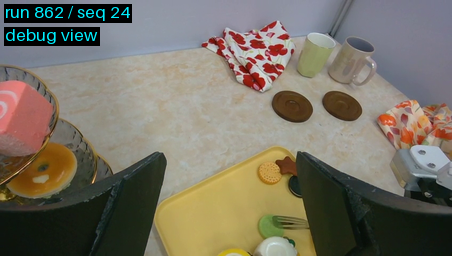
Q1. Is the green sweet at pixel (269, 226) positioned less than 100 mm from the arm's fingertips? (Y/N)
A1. N

